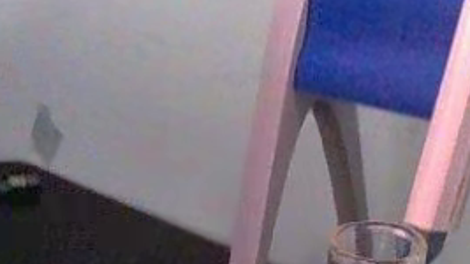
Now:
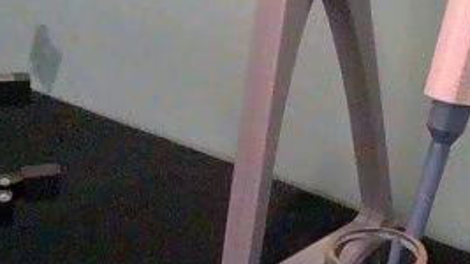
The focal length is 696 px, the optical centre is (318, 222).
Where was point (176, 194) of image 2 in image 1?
out of view
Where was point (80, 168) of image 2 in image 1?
[79, 250]
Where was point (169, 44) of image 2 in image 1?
[168, 133]
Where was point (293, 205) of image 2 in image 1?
out of view
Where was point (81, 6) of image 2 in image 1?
[85, 92]
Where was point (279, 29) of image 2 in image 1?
[274, 145]
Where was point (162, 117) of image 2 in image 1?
[159, 199]
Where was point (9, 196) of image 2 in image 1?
out of view
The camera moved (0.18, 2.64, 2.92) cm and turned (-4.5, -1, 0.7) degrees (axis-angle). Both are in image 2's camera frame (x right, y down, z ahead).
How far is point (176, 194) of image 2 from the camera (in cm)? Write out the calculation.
Match in image 1: out of view, so can't triangulate
Depth ≈ 57.8 cm
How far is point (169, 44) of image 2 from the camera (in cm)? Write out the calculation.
Match in image 1: (168, 133)
Lens distortion: small
Without the rotation = (168, 133) rotated by (4.5, 1, -0.7) degrees = (177, 79)
Disparity in y = 79 - 44 = 35 px
Pixels from centre = 79 - 222 = -143 px
Depth = (focal length * move down - pixels from centre * move ahead) / disparity = (696 * 2.64 - (-143) * 2.92) / 35 = (1837.44 - (-417.56)) / 35 = 2255 / 35 = 64.4 cm
